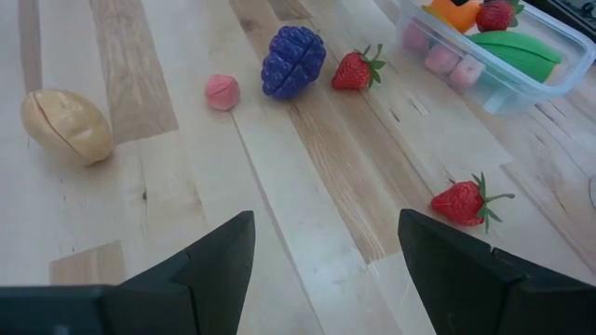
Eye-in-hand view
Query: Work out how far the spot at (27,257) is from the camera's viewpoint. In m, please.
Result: ~0.174 meters
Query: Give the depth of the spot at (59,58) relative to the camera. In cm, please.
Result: ~25.8 centimeters
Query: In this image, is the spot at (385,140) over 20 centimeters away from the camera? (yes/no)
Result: yes
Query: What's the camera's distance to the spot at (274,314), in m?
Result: ~0.177 meters
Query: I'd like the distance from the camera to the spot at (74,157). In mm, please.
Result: ~193 millimeters
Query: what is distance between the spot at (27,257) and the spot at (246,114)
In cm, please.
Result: ~16.9 centimeters
